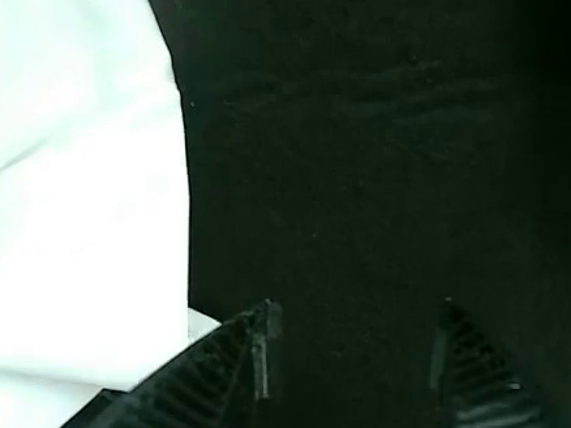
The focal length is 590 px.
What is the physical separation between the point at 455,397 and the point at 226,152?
0.102m

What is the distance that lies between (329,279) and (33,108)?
9.8cm

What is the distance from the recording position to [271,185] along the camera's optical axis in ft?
0.570

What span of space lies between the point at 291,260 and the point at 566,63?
9.6 cm

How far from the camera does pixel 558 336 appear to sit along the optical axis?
0.558 ft

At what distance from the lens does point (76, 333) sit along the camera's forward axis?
0.564 feet

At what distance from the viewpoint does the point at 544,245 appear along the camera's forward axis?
168mm

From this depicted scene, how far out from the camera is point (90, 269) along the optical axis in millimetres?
175

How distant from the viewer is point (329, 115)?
0.170 metres

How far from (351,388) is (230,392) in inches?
3.27

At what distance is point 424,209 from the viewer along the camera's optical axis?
0.170 metres

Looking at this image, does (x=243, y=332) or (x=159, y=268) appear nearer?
(x=243, y=332)

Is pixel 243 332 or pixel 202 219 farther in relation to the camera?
pixel 202 219

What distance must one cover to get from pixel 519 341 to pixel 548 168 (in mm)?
52

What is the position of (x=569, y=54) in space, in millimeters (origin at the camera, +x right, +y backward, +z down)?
(79, -163, -45)

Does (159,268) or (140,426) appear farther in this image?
(159,268)

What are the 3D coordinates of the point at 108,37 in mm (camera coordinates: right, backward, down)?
(-50, -172, -50)

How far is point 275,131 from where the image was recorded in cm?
17.2

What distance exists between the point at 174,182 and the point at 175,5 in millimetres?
49

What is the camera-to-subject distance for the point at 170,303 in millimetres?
175

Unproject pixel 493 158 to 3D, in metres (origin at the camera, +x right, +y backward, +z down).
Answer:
(0.060, -0.167, -0.016)
